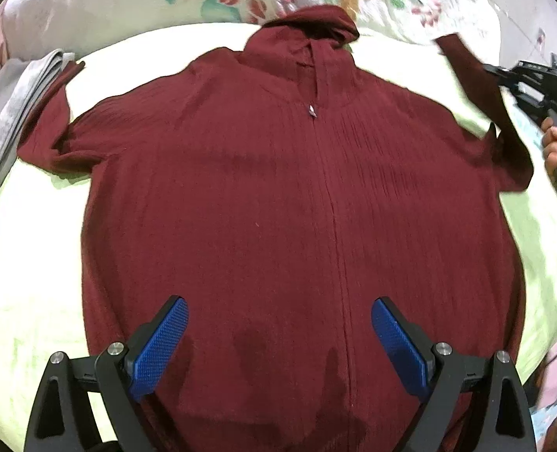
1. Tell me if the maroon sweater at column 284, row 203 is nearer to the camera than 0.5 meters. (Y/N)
Y
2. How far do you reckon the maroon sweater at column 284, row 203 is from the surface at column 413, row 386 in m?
0.150 meters
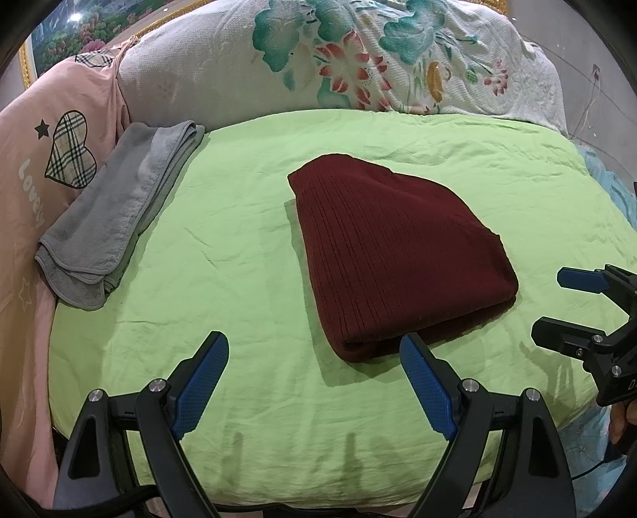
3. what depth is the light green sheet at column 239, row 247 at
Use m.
0.320 meters
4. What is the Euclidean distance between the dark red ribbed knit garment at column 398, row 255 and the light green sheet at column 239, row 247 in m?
0.209 meters
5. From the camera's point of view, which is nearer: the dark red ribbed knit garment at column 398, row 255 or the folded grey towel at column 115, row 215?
the dark red ribbed knit garment
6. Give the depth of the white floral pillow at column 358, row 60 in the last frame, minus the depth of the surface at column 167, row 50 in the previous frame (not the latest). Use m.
0.108 meters
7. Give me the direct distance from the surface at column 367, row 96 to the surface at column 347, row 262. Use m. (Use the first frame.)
0.253 meters
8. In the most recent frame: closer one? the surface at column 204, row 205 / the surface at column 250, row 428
the surface at column 250, row 428
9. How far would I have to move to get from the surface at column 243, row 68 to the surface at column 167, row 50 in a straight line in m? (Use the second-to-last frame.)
0.170 meters
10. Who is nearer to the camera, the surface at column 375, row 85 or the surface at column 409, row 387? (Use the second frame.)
the surface at column 409, row 387
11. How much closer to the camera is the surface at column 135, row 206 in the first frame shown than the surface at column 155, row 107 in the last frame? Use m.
0.278 meters
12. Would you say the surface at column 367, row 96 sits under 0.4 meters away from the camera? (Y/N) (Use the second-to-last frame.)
Y
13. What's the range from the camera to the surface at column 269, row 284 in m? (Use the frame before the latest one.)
0.150 meters
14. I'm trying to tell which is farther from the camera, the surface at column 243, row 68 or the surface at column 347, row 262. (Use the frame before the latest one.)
the surface at column 243, row 68
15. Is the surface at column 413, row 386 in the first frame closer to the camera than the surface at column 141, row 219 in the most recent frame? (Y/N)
Y
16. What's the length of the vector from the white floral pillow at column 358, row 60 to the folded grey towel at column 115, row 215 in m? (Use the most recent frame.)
0.606 meters
